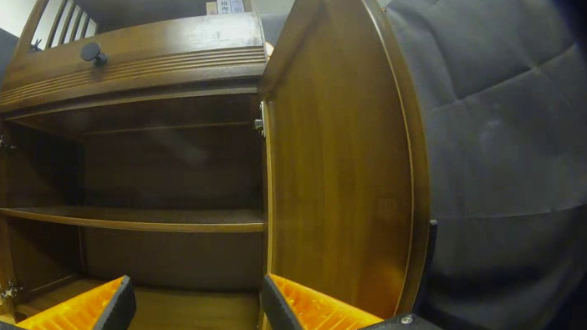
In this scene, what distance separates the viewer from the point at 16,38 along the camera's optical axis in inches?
28.52

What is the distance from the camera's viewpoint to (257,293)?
0.674 meters

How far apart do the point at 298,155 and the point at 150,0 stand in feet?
2.885

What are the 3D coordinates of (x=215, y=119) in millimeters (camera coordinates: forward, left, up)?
(566, 169, 116)

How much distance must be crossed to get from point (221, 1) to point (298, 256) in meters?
0.791

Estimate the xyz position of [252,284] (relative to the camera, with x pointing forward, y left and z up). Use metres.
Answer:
(0.696, 0.091, -0.386)

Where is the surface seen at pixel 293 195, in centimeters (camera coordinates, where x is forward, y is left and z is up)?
(27.3, 0.0, -3.5)

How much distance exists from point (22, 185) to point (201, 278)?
0.558 meters

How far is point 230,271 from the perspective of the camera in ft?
2.255

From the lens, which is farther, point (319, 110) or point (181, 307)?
point (181, 307)

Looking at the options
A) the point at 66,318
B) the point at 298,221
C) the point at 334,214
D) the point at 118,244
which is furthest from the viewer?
the point at 118,244

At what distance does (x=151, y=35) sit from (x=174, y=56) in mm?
75

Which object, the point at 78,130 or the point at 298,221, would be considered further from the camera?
the point at 78,130

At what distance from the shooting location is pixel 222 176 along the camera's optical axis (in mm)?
683

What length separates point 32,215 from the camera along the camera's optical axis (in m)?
0.304

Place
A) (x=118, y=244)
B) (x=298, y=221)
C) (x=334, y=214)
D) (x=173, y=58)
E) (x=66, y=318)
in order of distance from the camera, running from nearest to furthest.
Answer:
(x=66, y=318) → (x=334, y=214) → (x=298, y=221) → (x=173, y=58) → (x=118, y=244)

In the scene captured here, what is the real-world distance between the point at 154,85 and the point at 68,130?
37.6cm

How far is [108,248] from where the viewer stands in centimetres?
62.5

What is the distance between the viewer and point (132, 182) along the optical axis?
63.6cm

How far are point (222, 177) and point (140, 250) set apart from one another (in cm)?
34.7

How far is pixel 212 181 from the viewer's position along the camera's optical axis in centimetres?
67.8

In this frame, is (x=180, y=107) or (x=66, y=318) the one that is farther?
(x=180, y=107)

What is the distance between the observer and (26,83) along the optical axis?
0.302 metres
